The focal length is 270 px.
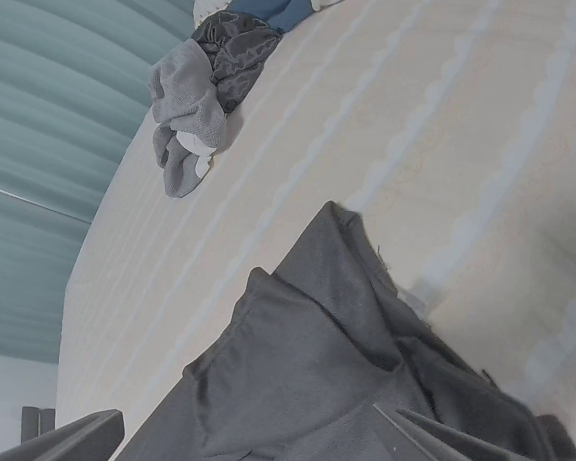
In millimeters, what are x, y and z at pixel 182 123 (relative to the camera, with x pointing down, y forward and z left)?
(-156, 357, 142)

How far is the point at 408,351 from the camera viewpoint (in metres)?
0.131

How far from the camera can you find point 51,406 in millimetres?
1503

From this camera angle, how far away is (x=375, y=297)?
0.155 meters

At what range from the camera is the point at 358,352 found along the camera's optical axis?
14.5 cm

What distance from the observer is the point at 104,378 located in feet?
1.389

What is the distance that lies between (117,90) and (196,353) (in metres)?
1.555

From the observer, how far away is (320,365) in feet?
0.509

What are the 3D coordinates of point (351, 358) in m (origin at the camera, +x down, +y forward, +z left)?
(0.072, 0.146, -0.039)

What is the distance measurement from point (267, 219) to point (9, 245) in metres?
2.044

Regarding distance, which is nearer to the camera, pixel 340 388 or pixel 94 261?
pixel 340 388

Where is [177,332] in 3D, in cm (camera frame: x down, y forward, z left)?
(12.3, 29.4, 13.3)

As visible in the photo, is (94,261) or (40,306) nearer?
(94,261)

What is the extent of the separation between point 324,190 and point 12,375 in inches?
120.91

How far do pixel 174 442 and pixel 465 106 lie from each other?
0.392m

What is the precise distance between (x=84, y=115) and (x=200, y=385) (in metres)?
1.614

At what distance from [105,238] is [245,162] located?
2.529 feet

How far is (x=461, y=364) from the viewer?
120 millimetres

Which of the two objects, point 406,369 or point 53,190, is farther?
point 53,190

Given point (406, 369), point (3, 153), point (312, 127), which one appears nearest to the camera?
point (406, 369)

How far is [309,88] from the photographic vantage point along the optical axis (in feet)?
0.999

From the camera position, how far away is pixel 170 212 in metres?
0.436

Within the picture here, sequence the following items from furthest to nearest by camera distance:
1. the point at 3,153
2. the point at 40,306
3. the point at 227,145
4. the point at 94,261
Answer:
1. the point at 40,306
2. the point at 3,153
3. the point at 94,261
4. the point at 227,145
